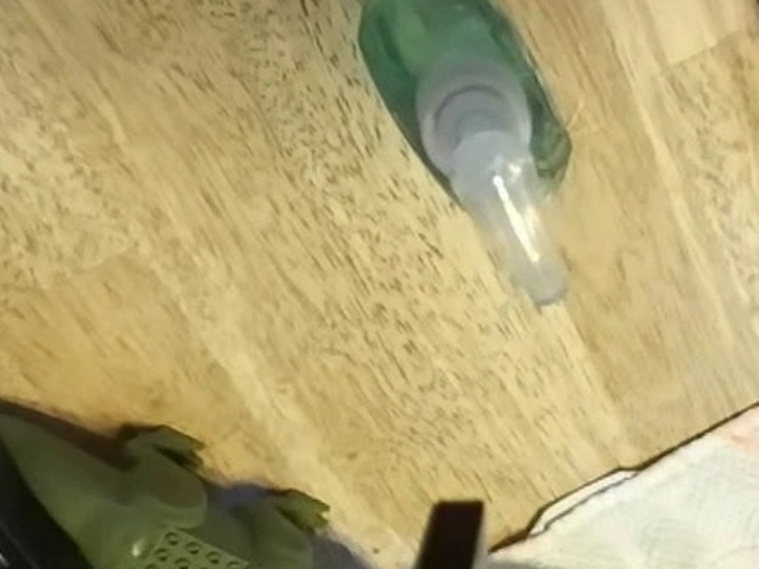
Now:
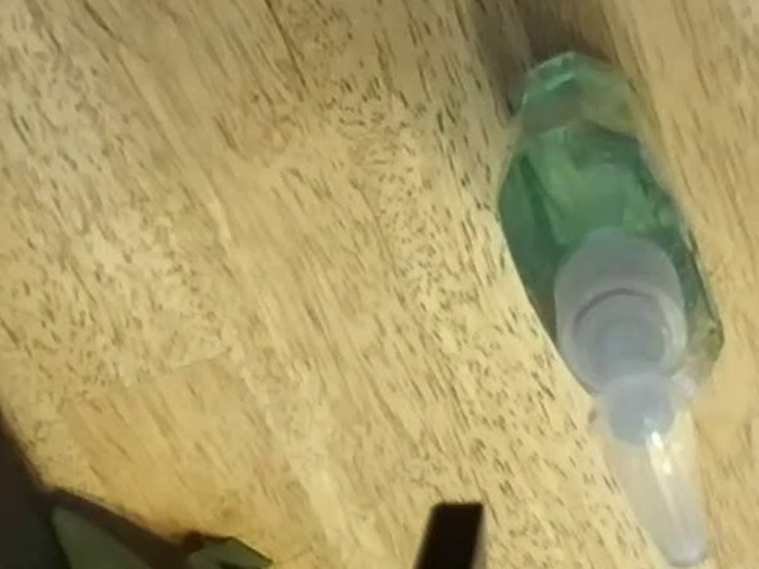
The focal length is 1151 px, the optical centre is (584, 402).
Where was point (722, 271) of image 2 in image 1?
[576, 119]
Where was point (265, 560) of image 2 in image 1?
[198, 443]
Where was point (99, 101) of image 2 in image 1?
out of view
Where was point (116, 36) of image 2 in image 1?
out of view
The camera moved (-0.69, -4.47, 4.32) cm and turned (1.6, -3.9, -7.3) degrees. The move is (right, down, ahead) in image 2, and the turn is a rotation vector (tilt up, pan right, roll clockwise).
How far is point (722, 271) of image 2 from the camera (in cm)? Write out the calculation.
Same point in image 1: (576, 119)
Lens distortion: small
Without the rotation = (576, 119) rotated by (-1.6, 3.9, 7.3) degrees = (688, 158)
Shift in y = 158 - 271 = -113 px
Pixels from centre = 158 - 402 = -244 px
Depth = (focal length · move down - pixels from centre · move ahead) / shift = (1151 · (-4.47) - (-244) · 4.32) / (-113) = (-5144.97 - (-1054.08)) / (-113) = -4090.89 / (-113) = 36.2 cm
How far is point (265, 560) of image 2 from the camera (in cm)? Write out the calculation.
Same point in image 1: (198, 443)
Lens distortion: small
Without the rotation = (198, 443) rotated by (-1.6, 3.9, 7.3) degrees = (279, 430)
Shift in y = 430 - 560 = -130 px
Pixels from centre = 430 - 402 = 28 px
Depth = (focal length · move down - pixels from centre · move ahead) / shift = (1151 · (-4.47) - 28 · 4.32) / (-130) = (-5144.97 - 120.96) / (-130) = -5265.93 / (-130) = 40.5 cm
